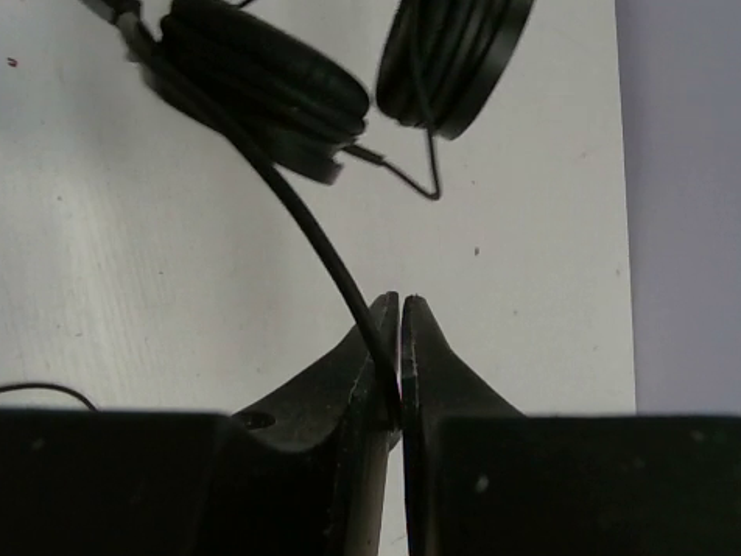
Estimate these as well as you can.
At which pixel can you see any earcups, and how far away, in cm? (x=263, y=81), 16 cm
